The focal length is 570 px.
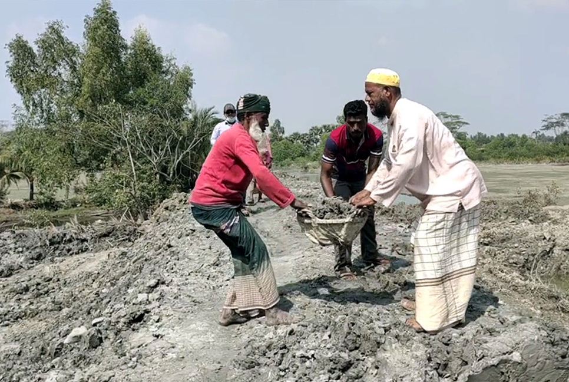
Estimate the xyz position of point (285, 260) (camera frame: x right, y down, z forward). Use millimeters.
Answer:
(11, 836, 6785)

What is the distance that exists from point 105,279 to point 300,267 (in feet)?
12.9

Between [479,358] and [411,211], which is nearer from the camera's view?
[479,358]

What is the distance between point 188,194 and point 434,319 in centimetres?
1106

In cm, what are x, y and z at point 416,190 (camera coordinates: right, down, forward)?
(95, -1, 408)

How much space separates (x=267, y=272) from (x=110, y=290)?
3874 mm

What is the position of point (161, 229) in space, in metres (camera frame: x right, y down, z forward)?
(-2.48, 0.78, 11.43)

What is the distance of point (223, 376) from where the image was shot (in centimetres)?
396

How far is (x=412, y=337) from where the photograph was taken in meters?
4.05

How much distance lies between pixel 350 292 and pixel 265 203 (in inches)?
242

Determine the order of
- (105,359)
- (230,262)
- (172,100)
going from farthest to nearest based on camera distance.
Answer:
(172,100) → (230,262) → (105,359)

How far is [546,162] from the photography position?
40875 millimetres

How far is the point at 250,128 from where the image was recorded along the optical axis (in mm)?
4324

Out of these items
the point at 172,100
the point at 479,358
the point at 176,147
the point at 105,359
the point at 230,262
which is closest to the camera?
the point at 479,358

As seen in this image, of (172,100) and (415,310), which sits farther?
(172,100)

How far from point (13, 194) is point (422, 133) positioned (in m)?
33.0

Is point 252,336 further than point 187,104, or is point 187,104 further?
point 187,104

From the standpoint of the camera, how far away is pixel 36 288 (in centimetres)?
908

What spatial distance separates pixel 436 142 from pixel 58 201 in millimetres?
26654

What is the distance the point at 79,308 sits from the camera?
23.4 feet

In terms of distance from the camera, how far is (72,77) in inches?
993

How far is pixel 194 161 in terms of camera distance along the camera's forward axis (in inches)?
787

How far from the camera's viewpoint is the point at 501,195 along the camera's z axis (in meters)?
19.1
